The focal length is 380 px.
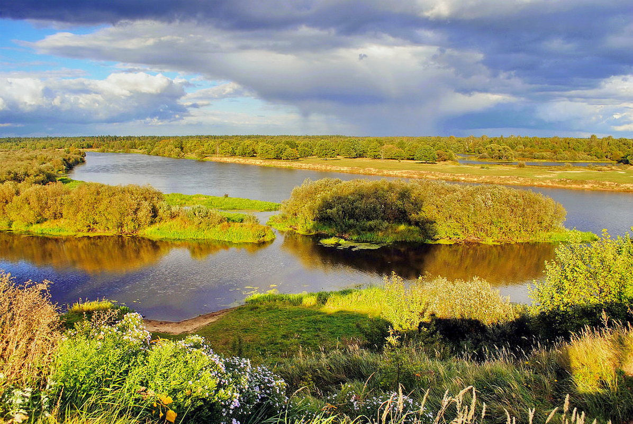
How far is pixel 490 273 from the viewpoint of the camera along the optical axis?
27828 mm

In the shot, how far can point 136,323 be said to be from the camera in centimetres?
682

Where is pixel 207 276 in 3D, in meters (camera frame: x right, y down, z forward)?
(-7.72, 4.58, 26.94)

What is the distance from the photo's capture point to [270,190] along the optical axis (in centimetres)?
6316

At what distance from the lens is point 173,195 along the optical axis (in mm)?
54000

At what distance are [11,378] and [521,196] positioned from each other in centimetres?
4093

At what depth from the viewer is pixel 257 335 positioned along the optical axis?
16.9m

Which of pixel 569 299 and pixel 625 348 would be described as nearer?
pixel 625 348

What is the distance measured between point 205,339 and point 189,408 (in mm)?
12806

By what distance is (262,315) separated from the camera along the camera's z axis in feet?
65.2

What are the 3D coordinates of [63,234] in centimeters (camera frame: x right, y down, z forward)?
(-2523, 222, 3791)

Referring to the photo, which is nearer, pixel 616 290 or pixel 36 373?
pixel 36 373

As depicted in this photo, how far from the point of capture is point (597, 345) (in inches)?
281

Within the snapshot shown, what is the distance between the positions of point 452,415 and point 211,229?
34.3 meters

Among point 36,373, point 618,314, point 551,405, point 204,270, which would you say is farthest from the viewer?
point 204,270

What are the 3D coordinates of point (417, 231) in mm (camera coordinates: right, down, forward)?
(9834, 1910, 37031)

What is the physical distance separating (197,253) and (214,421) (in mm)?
28804

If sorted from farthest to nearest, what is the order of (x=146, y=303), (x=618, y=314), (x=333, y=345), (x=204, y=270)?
1. (x=204, y=270)
2. (x=146, y=303)
3. (x=333, y=345)
4. (x=618, y=314)

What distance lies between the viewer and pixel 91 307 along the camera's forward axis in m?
19.9

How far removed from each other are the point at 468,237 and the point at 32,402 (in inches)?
1468

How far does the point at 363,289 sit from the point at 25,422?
2141 cm

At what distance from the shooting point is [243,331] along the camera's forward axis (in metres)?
17.5
